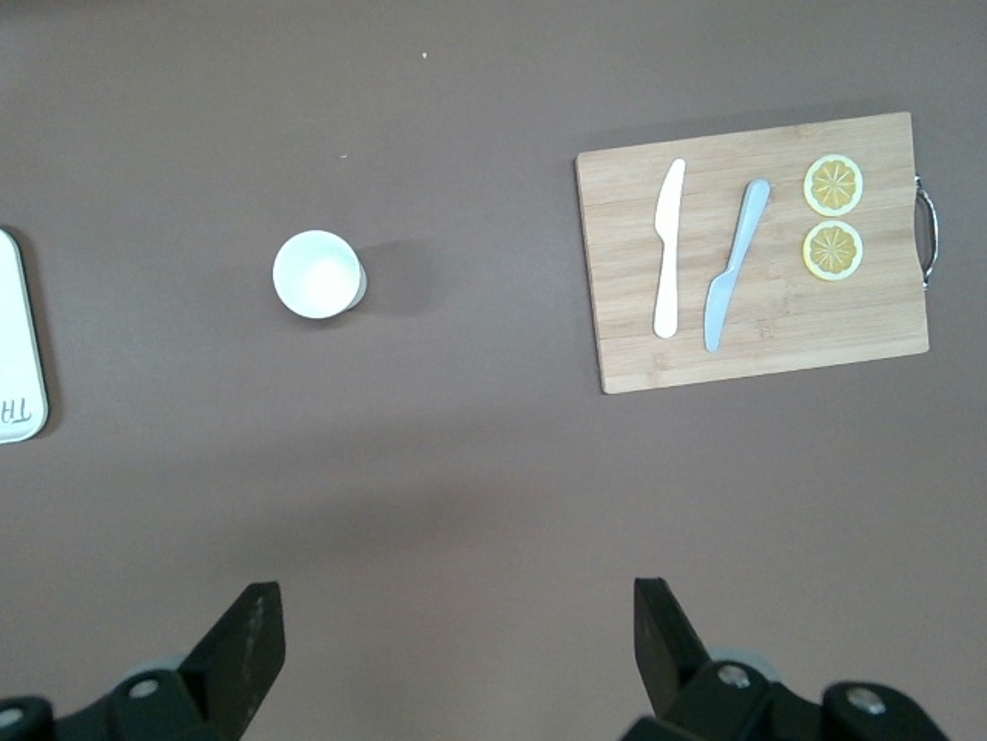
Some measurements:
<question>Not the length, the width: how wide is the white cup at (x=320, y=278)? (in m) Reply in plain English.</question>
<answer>Just about 0.076 meters.</answer>
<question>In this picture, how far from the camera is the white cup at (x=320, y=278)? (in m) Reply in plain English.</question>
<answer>Around 0.559 meters.</answer>
